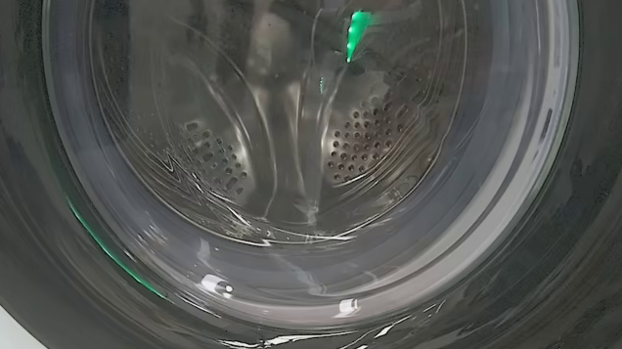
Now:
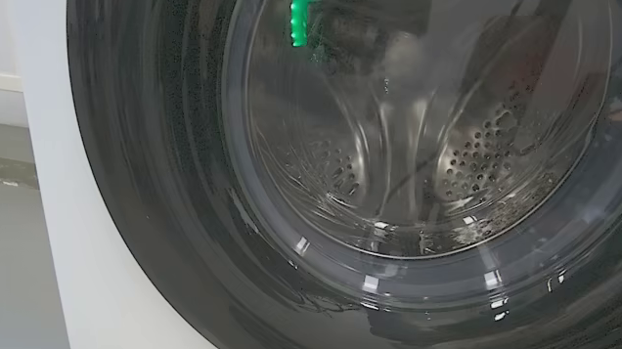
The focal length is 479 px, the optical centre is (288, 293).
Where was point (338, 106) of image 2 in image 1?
[212, 94]
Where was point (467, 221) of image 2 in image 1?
[355, 205]
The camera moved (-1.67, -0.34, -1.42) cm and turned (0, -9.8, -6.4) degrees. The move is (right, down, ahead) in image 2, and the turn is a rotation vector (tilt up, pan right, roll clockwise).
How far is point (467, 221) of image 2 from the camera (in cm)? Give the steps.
Same point in image 1: (355, 205)
Lens distortion: small
Without the rotation = (355, 205) rotated by (0, 9.8, 6.4) degrees = (451, 214)
Shift in x = 451 - 467 = -16 px
Pixels from centre = 451 - 288 = 163 px
Depth = (focal length × move right - pixels from centre × move ahead) / shift = (479 × (-1.67) - 163 × (-1.42)) / (-16) = (-799.93 - (-231.46)) / (-16) = -568.47 / (-16) = 35.5 cm
